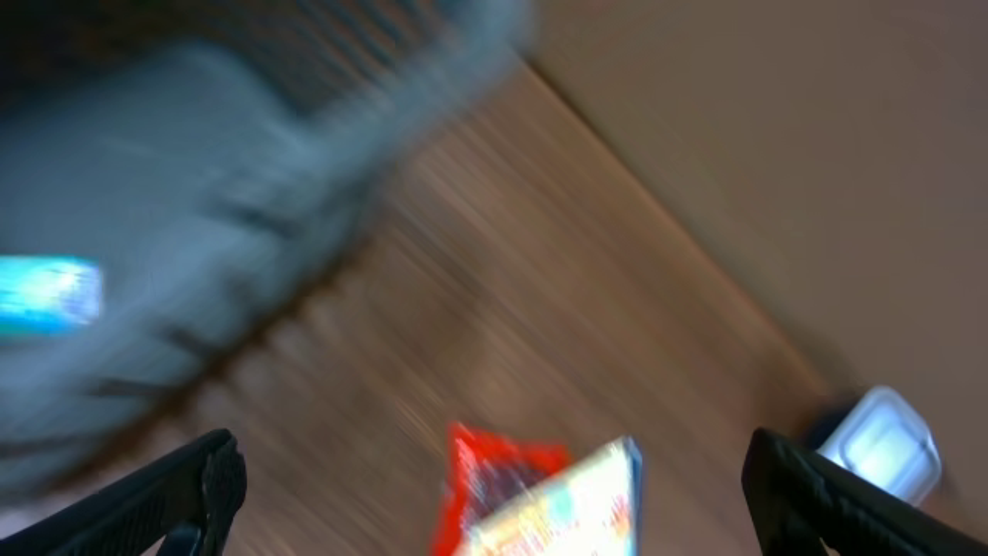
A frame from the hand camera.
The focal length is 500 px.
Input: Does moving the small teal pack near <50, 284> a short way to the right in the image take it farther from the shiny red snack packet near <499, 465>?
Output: No
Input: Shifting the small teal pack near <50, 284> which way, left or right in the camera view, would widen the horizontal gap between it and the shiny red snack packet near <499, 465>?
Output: Left
